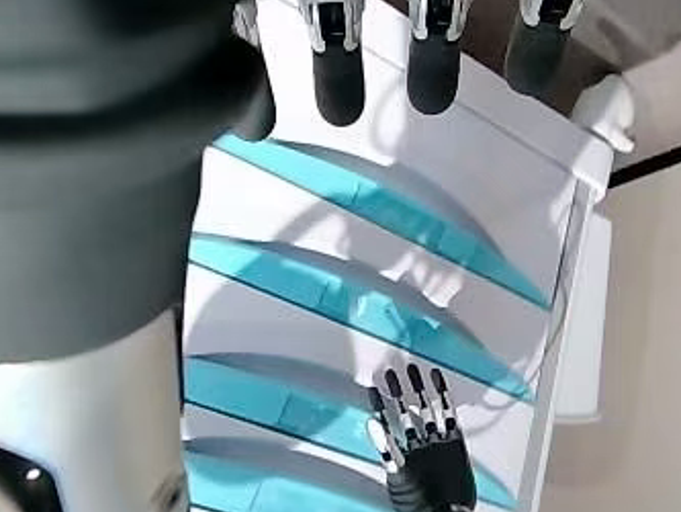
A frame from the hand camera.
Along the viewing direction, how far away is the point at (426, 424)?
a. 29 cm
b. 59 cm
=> b. 59 cm
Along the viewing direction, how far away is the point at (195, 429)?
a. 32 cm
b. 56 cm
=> b. 56 cm
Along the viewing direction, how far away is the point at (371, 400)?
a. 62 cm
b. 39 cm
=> a. 62 cm
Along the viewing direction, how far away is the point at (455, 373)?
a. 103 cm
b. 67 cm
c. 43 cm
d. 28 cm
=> b. 67 cm
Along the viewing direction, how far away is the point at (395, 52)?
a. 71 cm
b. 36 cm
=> a. 71 cm
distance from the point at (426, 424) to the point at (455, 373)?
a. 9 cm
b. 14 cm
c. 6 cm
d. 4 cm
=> a. 9 cm
